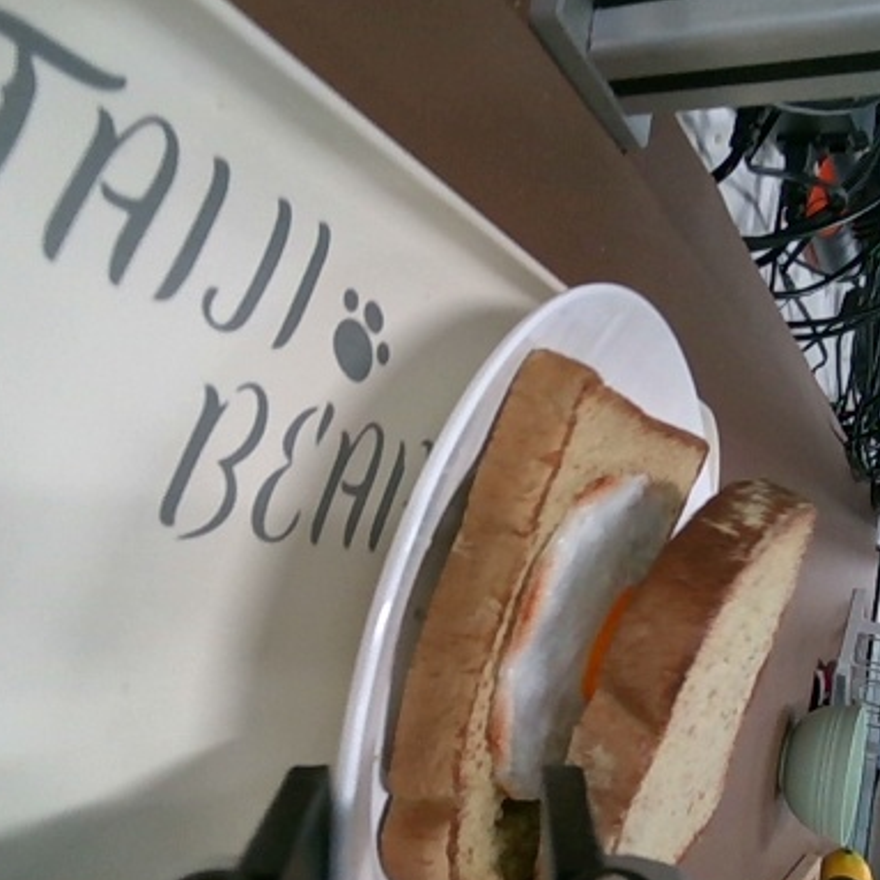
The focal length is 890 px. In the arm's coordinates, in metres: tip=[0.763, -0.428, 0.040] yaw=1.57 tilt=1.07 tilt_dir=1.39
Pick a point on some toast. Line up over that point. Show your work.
Toast: pixel (456, 842)
Where the gripper would land: (373, 794)
Offset right in the picture ≈ 0.023 m
Offset up in the picture ≈ -0.024 m
Picture right, in the arm's axes = (cos(yaw), sin(yaw)) = (cos(1.57), sin(1.57)) = (0.001, 1.000)
Picture up, in the arm's axes = (-sin(yaw), cos(yaw)) = (-1.000, 0.001)
Move = offset right × picture right + offset up × picture up = 0.023 × (0.001, 1.000) + (-0.024) × (-1.000, 0.001) = (0.024, 0.023) m
Goal = tip + move = (0.763, -0.428) + (0.024, 0.023) = (0.787, -0.405) m
Distance to move = √(0.024² + 0.023²) = 0.033 m
Lined up to begin with (within 0.02 m)? 0.033 ≥ 0.02, so no
